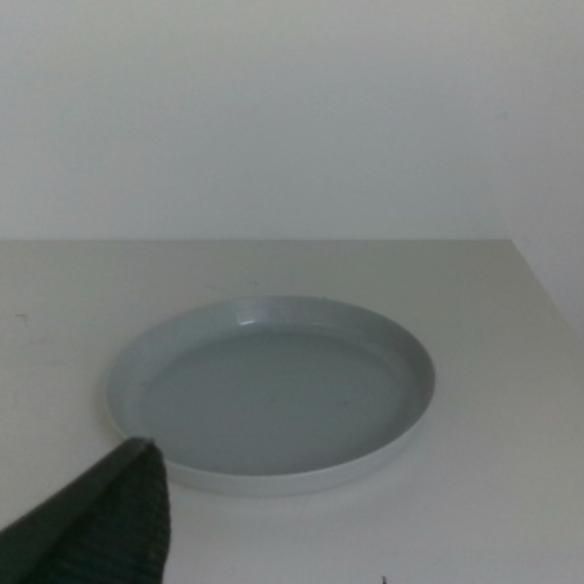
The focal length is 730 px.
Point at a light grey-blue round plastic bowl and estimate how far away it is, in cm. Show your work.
Location: (274, 386)
Edge pixels: (107, 396), (430, 396)
Size in pixels = 430 - 107 = 323 px
Real size ≈ 18.2 cm
Distance from the camera = focal length · real size / size in pixels = 730 · 18.2 / 323 = 41.1 cm
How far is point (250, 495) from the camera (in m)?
0.353
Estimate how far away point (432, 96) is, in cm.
59.5
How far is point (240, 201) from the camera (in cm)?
62.7
